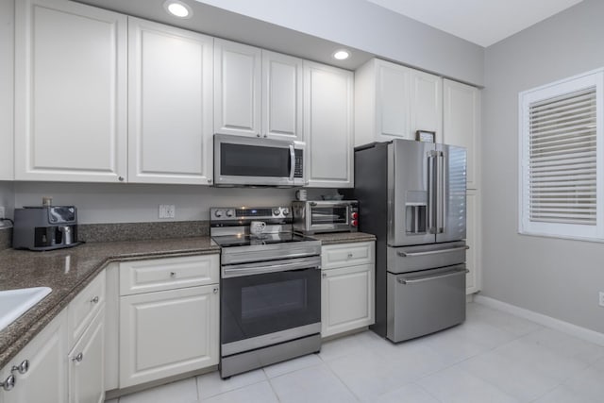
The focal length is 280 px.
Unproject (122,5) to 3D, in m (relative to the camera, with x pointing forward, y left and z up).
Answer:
(1.84, 1.17, 1.28)

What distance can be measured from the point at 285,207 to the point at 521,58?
2.78 m

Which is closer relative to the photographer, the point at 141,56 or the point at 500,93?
the point at 141,56

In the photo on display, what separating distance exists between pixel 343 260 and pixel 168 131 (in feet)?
5.48

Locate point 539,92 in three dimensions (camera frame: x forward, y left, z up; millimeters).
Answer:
(2674, -2244, 1035)

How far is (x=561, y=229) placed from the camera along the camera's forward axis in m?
2.54

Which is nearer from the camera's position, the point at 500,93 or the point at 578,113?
the point at 578,113

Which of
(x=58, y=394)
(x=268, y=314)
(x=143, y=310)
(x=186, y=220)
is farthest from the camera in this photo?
(x=186, y=220)

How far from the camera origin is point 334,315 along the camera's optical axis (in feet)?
7.58

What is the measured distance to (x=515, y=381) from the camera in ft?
6.13

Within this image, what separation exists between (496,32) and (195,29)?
2.88 m

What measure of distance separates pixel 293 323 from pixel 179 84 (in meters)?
1.94

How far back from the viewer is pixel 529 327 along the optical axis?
262cm

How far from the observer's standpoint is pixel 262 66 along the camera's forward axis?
91.5 inches

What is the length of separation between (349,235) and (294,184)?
0.65m

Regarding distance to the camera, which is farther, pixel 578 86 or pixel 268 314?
pixel 578 86

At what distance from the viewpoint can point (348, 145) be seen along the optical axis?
2.71 metres

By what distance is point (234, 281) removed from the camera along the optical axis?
1.88 m

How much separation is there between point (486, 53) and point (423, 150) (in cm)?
177

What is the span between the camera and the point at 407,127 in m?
2.70

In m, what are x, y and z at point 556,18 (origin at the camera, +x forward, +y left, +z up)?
(2.55, -2.29, 1.65)

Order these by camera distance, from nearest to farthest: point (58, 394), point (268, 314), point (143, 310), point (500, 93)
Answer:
point (58, 394) < point (143, 310) < point (268, 314) < point (500, 93)

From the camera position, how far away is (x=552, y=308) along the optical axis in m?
2.60
